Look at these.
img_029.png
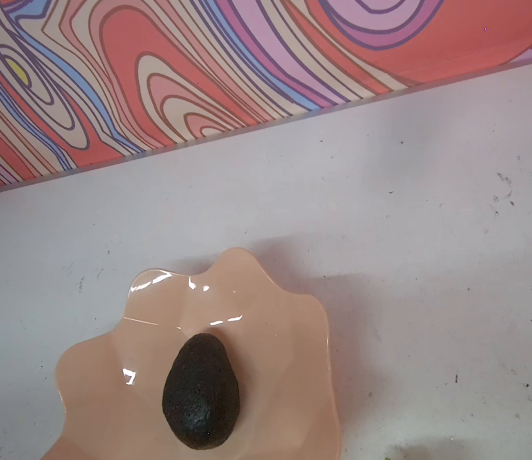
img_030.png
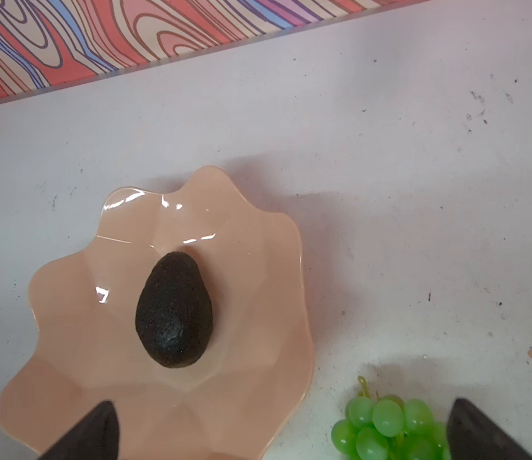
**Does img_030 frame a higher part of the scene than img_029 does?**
no

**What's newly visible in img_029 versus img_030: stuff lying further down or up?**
up

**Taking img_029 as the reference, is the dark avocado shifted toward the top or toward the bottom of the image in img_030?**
toward the top

